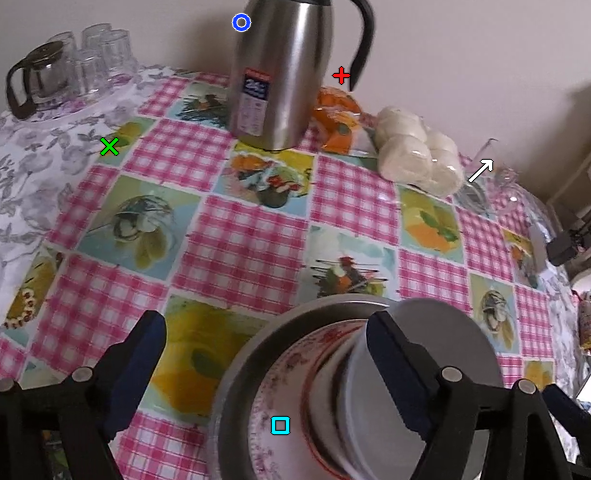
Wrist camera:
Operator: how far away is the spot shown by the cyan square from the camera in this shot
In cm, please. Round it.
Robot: Estimated at 20 centimetres.
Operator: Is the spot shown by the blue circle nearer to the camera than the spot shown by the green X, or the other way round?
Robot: The closer one is the spot shown by the blue circle.
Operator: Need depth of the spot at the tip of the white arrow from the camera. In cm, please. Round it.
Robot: 39 centimetres, roughly.
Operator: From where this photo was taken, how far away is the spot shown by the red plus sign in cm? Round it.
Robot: Its depth is about 49 centimetres.
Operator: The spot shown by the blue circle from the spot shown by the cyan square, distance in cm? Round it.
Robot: Around 42 centimetres, point to point.
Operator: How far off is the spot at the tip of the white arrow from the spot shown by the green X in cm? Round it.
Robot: Straight line: 58 centimetres.
